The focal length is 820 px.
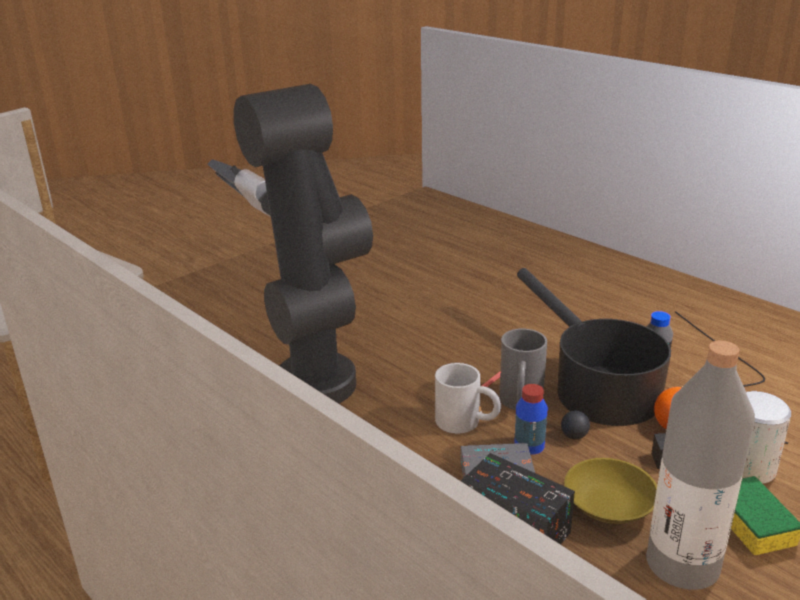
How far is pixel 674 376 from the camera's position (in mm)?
1379

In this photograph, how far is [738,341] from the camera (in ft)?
4.831

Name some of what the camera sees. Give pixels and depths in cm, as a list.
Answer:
- pot (608,355): 139.3 cm
- mug (462,400): 122.9 cm

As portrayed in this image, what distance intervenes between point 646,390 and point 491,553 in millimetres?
657

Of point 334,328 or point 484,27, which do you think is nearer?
point 334,328

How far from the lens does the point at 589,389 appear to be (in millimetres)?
1250

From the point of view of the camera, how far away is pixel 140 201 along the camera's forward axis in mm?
3976

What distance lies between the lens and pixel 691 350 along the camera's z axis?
1.450 metres

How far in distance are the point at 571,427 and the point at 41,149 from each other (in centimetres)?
378.1

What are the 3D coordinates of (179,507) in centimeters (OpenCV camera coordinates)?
(-31.5, 29.6, 117.6)

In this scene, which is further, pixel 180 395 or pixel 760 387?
pixel 760 387

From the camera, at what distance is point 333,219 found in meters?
1.256

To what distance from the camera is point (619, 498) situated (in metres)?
1.117

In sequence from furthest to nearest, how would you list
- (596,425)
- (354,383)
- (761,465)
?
1. (354,383)
2. (596,425)
3. (761,465)

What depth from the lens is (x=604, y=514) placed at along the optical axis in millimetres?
1091

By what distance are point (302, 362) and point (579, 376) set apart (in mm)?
432

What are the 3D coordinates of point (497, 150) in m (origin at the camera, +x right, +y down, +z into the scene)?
(0.234, -0.358, 1.973)

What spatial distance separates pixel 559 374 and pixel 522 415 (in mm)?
162
